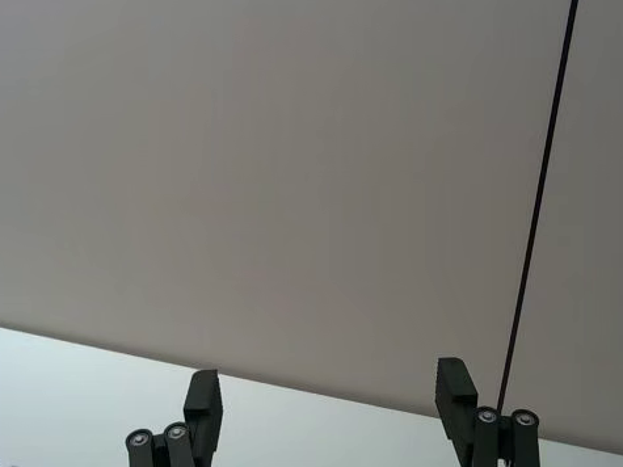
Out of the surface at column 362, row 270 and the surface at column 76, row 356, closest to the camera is the surface at column 362, row 270.
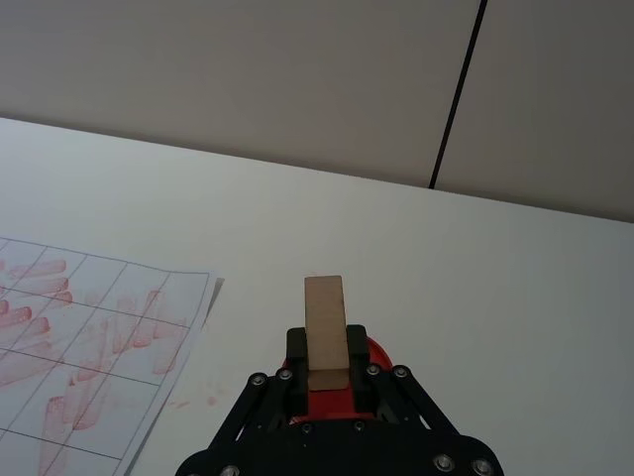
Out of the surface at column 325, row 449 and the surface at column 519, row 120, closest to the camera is the surface at column 325, row 449.
